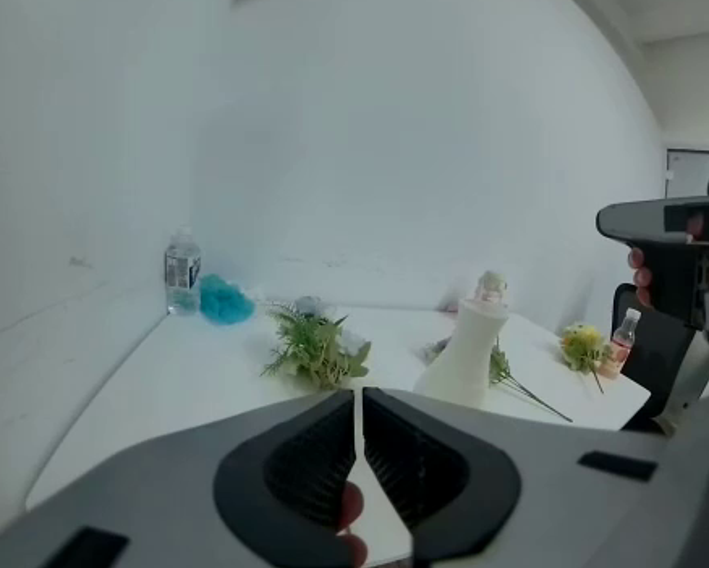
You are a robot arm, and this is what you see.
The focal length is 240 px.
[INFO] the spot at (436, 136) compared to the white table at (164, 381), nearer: the white table at (164, 381)
